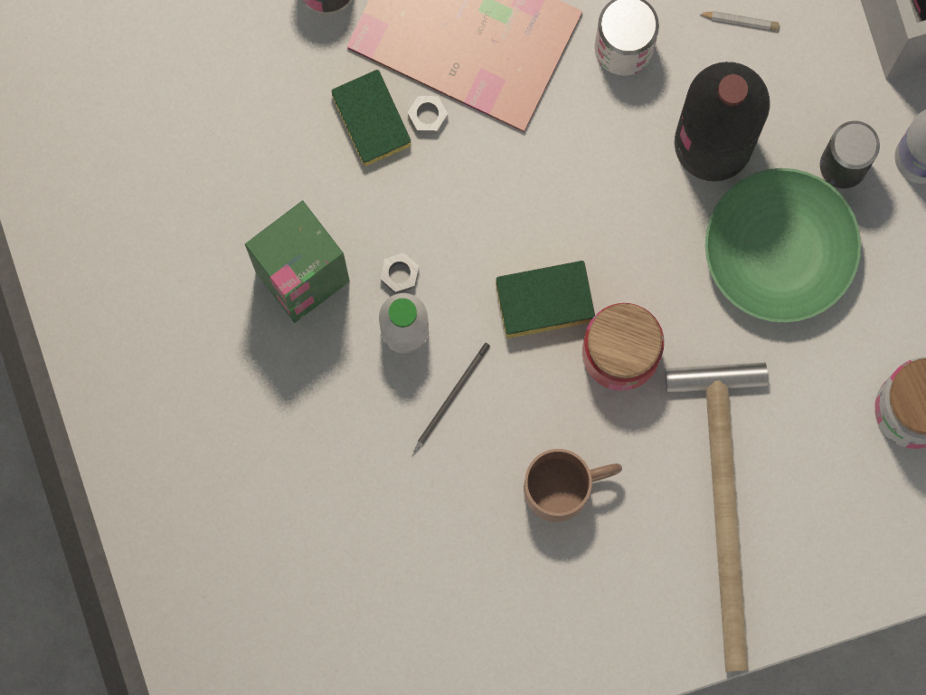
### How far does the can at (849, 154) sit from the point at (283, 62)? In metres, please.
Approximately 0.64 m

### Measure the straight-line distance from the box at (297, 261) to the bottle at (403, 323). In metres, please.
Approximately 0.14 m

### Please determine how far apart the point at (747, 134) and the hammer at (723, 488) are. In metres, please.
Approximately 0.41 m

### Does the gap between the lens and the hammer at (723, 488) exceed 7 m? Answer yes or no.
No

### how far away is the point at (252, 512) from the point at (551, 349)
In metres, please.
Approximately 0.37 m

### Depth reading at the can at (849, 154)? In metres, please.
Approximately 4.08 m

